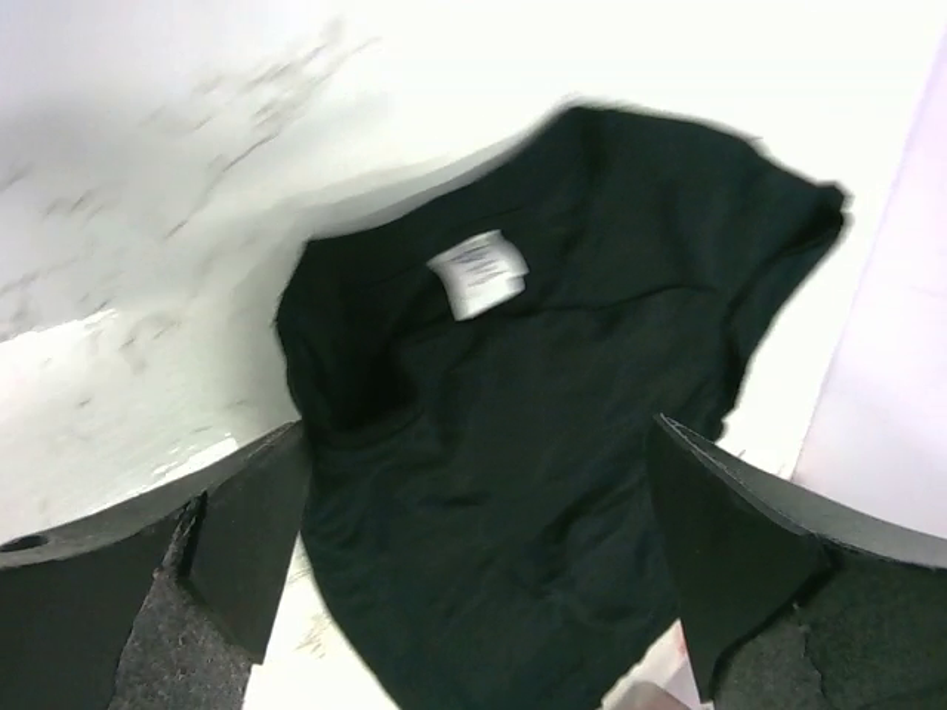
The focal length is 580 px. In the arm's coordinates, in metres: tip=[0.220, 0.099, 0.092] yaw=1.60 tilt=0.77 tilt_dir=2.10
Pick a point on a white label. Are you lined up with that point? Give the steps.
White label: at (478, 277)
Spot straight below the gripper: (315, 311)
Offset right in the image ≈ 0.075 m
Offset up in the image ≈ -0.007 m, ignoring height (the point only appears above the landing spot because of the viewpoint)
Image right, in the arm's axes = (cos(yaw), sin(yaw)) = (cos(1.60), sin(1.60)) = (-0.029, 1.000)
Image up, in the arm's axes = (-sin(yaw), cos(yaw)) = (-1.000, -0.029)
Move = offset right × image right + offset up × image up = 0.075 × (-0.029, 1.000) + (-0.007) × (-1.000, -0.029) = (0.005, 0.075) m
Target = tip + move = (0.220, 0.099) + (0.005, 0.075) = (0.225, 0.174) m
Distance to move = √(0.005² + 0.075²) = 0.075 m
Lined up (within 0.02 m)? 0.075 ≥ 0.02, so no
